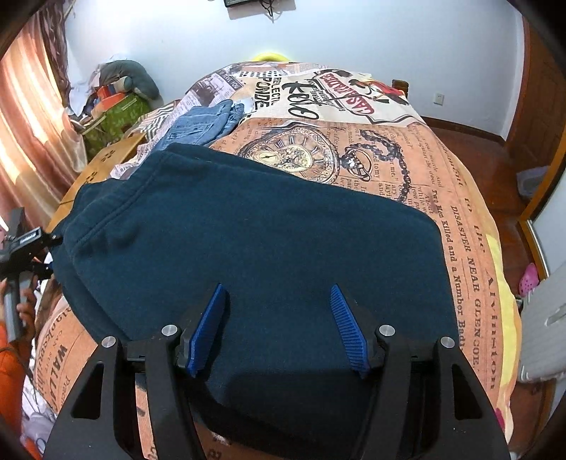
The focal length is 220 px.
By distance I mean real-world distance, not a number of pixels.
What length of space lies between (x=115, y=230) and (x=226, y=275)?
116mm

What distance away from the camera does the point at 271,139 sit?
0.30 meters

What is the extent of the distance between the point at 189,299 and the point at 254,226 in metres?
0.07

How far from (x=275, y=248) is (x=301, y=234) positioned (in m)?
0.02

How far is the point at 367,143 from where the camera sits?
0.902 ft

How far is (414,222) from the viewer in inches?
5.88

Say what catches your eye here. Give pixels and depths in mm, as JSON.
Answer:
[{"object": "newspaper-print bedspread", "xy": [460, 198], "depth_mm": 202}]

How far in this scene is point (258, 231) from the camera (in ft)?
0.49

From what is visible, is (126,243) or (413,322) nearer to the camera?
(413,322)

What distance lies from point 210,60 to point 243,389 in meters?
1.70

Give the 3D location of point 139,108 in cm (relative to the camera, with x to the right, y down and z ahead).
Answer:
(-106.7, -98.1, 124.0)

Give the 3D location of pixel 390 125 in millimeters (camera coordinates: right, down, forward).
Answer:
(195, -189, 306)

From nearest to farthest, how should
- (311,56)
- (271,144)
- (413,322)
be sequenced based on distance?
(413,322)
(271,144)
(311,56)

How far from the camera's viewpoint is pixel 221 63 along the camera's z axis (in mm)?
1135

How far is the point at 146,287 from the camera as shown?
12.4 cm

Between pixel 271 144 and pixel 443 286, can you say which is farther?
pixel 271 144

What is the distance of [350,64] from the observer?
106.3cm

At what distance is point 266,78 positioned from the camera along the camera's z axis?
1.764ft
